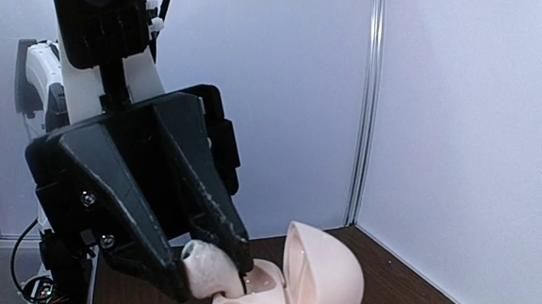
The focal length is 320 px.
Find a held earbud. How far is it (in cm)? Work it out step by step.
Position in the image: (205, 267)
Endpoints: (204, 241), (217, 293)
Apparent size = √((217 − 204)² + (293 − 241)²) = 54 px
True size ≈ 1.4 cm
Distance = focal length × true size ÷ apparent size = 320 × 1.4 ÷ 54 = 8.3 cm
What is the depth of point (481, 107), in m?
0.52
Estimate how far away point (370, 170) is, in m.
0.88
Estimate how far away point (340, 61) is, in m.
0.80
